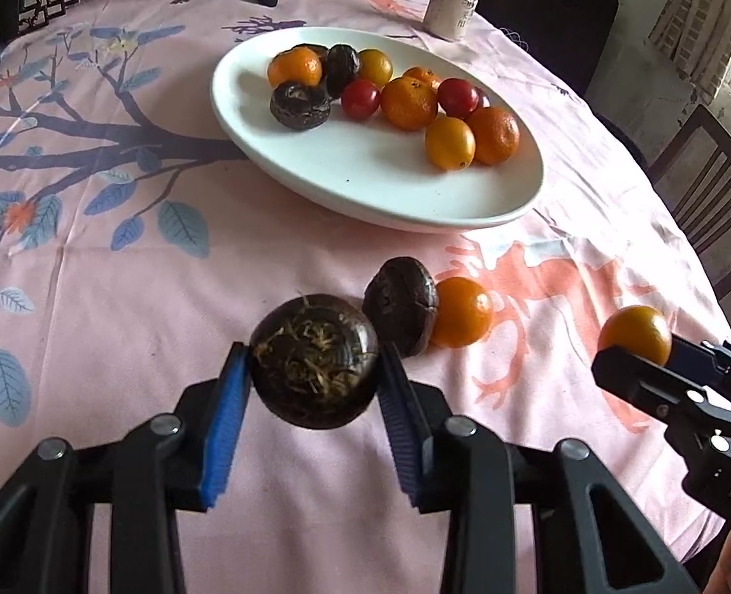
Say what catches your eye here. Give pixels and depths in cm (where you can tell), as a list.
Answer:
- white plate (363, 192)
- wooden chair (719, 211)
- dark brown round fruit (315, 370): 10.8 cm
- small orange (463, 311): 18.1 cm

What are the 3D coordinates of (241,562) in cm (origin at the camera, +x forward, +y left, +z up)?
(12.3, 4.4, -10.7)

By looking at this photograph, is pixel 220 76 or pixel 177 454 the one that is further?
pixel 220 76

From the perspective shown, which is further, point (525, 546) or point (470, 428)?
point (525, 546)

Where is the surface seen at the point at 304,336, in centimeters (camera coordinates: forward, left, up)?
(11.1, 1.7, -1.2)

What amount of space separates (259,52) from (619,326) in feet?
1.027

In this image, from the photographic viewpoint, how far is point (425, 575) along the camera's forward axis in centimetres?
13.7

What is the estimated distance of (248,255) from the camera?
198 mm

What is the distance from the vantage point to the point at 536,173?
26.1 cm

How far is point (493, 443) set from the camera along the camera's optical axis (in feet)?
0.258

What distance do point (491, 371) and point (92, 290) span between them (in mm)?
211

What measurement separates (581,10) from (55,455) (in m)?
1.827

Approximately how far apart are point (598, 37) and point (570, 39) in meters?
0.130

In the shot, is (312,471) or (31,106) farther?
(31,106)

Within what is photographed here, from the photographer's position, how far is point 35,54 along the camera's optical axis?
0.818ft

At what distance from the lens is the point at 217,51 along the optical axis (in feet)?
0.963

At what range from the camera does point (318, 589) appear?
12.4 cm

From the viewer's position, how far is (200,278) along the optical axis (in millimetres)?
183
